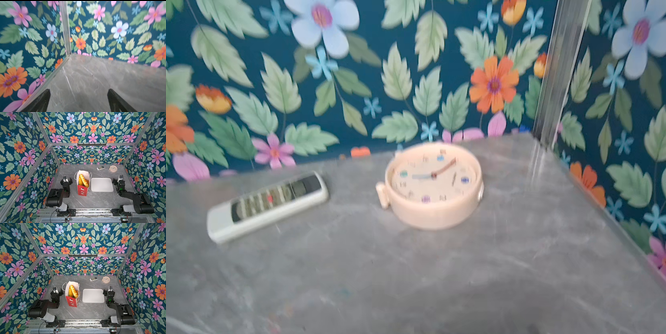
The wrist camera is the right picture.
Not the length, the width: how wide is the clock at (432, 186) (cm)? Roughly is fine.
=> 13cm wide.
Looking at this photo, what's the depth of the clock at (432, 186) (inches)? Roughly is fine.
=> Roughly 13in.
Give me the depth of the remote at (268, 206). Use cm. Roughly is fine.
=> I'd estimate 34cm.
